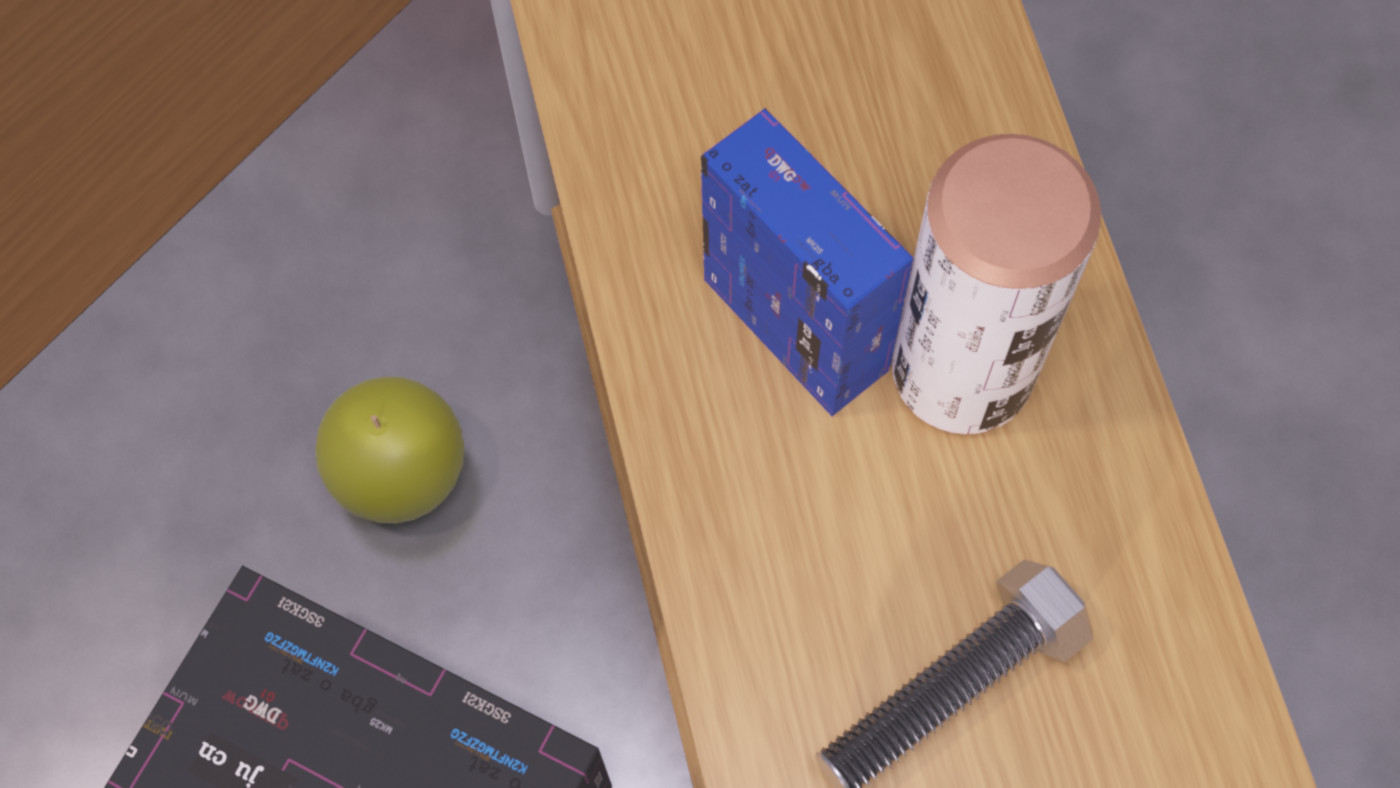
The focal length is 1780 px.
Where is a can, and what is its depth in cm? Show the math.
Position in the image: (992, 279)
Edge pixels: (913, 265), (1068, 303)
Size in pixels = √((1068 − 913)² + (303 − 265)²) = 160 px
Real size ≈ 5.0 cm
Distance from the camera = focal length × real size ÷ size in pixels = 1780 × 5.0 ÷ 160 = 55.6 cm
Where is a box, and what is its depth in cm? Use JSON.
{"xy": [801, 261], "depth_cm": 57.6}
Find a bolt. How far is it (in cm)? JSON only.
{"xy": [964, 673], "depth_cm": 59.9}
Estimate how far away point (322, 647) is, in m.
0.734
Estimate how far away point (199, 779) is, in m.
0.715
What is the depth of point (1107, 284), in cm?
67.7
